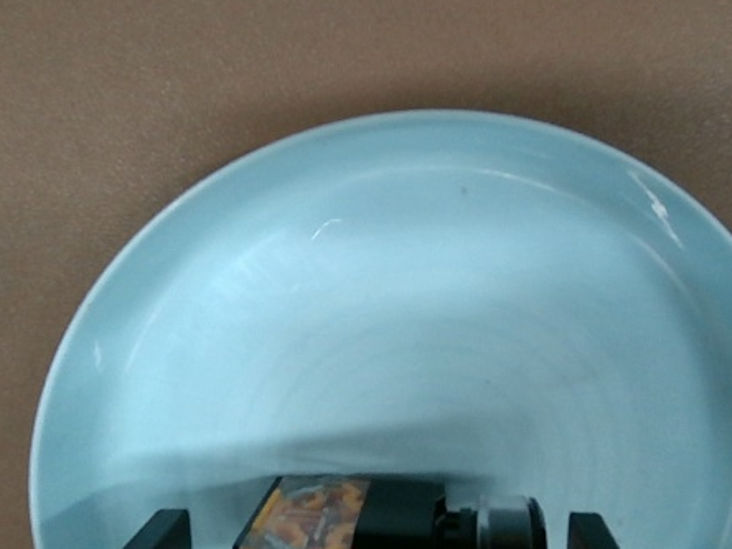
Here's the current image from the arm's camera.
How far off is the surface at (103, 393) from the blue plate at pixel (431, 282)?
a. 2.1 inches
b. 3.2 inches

b.

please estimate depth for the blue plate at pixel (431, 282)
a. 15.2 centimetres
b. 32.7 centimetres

a.

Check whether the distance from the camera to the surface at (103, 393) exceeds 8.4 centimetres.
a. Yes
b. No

a.

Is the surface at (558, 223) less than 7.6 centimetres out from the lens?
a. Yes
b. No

b.

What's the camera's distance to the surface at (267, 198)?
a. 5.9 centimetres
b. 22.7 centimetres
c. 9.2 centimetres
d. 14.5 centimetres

d.

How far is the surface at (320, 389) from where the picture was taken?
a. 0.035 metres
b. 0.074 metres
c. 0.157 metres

c.

